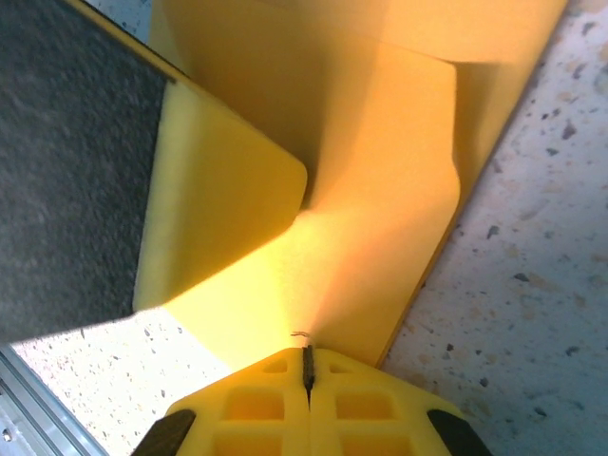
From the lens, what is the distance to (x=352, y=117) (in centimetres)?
7.4

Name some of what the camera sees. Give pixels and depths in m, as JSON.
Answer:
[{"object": "paper", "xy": [380, 190], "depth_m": 0.074}]

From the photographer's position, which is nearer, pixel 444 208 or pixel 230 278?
pixel 444 208

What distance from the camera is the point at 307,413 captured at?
0.062 m

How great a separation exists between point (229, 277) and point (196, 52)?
0.060m

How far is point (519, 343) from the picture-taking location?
0.066 m

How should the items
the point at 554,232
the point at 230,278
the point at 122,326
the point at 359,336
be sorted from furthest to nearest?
the point at 122,326 > the point at 230,278 > the point at 359,336 > the point at 554,232

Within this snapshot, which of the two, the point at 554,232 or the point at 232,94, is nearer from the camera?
the point at 554,232

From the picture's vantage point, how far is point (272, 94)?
3.30 inches

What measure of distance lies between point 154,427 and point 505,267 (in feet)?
0.212

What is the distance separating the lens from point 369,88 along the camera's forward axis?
7.1 cm

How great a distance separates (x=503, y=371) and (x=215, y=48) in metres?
0.095

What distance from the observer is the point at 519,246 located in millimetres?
63

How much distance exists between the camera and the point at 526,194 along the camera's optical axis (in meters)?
0.061

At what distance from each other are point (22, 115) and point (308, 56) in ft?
0.175

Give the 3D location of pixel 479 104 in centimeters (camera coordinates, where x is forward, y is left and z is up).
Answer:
(6.1, -2.9, 2.1)

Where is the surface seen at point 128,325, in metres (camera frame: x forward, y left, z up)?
(0.147, 0.070, -0.037)

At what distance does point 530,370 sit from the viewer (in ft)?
0.216
